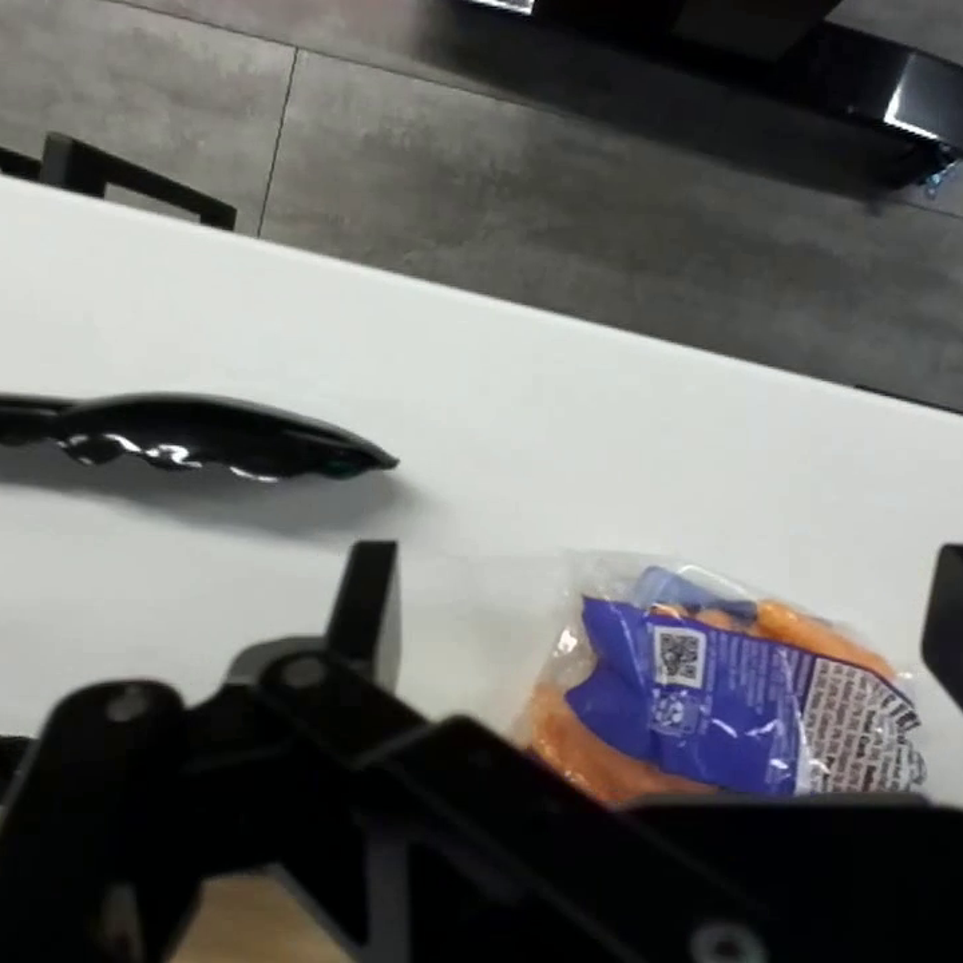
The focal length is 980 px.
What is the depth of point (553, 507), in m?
0.255
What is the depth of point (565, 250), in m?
1.045
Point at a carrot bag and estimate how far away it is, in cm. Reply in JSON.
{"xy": [709, 693], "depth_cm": 23.2}
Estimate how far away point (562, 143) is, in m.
1.031
